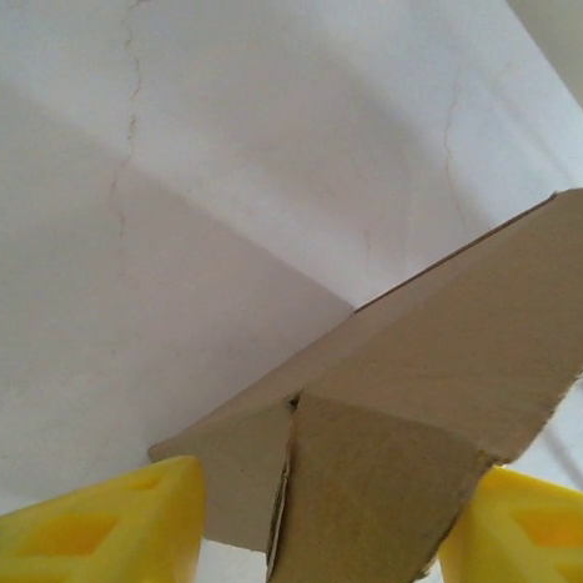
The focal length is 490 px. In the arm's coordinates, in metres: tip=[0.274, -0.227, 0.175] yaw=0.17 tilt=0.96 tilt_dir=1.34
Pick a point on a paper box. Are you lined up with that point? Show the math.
Paper box: pixel (348, 461)
Spot straight below the gripper: (317, 481)
Offset right in the image ~ 0.005 m
Offset up in the image ~ 0.003 m
Image right, in the arm's axes = (cos(yaw), sin(yaw)) = (cos(0.17), sin(0.17)) = (0.986, 0.169)
Image up, in the arm's axes = (-sin(yaw), cos(yaw)) = (-0.169, 0.986)
Move = offset right * image right + offset up * image up = 0.005 * (0.986, 0.169) + 0.003 * (-0.169, 0.986) = (0.004, 0.004) m
Goal = tip + move = (0.274, -0.227) + (0.004, 0.004) = (0.278, -0.223) m
Distance to move = sqrt(0.004**2 + 0.004**2) = 0.006 m
Lined up (within 0.02 m)? 0.006 < 0.02, so yes
